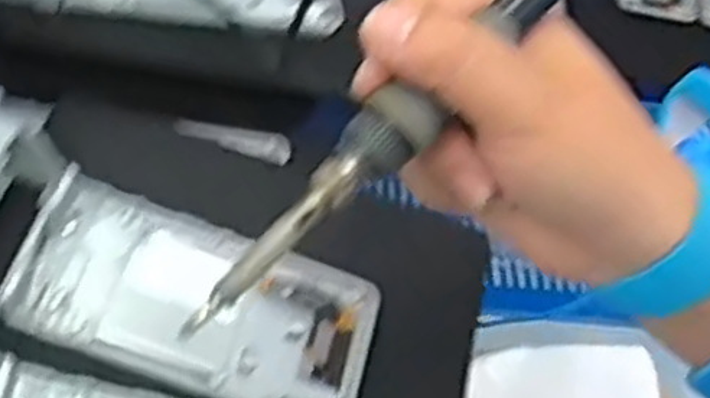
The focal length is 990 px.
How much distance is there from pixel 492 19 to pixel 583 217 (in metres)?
0.06

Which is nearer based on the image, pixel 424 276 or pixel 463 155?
pixel 463 155

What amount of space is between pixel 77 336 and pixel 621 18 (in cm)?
77.7

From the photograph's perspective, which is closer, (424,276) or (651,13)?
(424,276)

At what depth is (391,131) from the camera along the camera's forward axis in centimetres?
27.3

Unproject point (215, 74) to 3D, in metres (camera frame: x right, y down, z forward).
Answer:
(-0.076, -0.068, 0.532)

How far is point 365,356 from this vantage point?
474 mm

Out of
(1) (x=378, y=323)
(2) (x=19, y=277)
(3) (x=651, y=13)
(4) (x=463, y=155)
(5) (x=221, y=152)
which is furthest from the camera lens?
(3) (x=651, y=13)

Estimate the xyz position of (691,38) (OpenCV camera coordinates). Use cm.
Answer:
(34.5, -16.7, 105.9)

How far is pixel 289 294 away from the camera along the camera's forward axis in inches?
18.87

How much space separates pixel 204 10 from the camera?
0.54 m

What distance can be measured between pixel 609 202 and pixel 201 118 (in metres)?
0.29

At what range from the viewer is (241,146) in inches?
21.05

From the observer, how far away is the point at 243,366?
453 millimetres

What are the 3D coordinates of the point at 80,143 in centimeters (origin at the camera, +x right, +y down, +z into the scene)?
(-14.8, -3.0, 52.0)

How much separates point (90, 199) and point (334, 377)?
144 millimetres

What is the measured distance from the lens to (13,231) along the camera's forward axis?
1.584ft

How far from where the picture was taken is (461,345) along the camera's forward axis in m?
0.50

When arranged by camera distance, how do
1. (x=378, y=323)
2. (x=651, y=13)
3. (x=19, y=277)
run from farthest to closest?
(x=651, y=13)
(x=378, y=323)
(x=19, y=277)

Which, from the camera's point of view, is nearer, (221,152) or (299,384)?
(299,384)

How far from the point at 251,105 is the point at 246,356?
0.483 feet

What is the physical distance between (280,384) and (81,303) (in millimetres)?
99

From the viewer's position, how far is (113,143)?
0.53m
